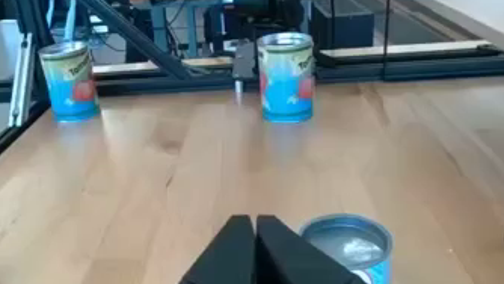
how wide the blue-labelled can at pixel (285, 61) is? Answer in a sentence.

The real-world width of the blue-labelled can at pixel (285, 61) is close to 65 mm.

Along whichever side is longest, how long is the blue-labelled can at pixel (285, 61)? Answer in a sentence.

Measured along its longest side, the blue-labelled can at pixel (285, 61) is about 108 mm.

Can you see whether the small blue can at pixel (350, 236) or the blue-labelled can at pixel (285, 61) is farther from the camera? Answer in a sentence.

From the camera's viewpoint, the farther of the small blue can at pixel (350, 236) and the blue-labelled can at pixel (285, 61) is the blue-labelled can.

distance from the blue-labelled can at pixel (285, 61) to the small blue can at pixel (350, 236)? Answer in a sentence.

The distance from the blue-labelled can at pixel (285, 61) to the small blue can at pixel (350, 236) is 290 mm.

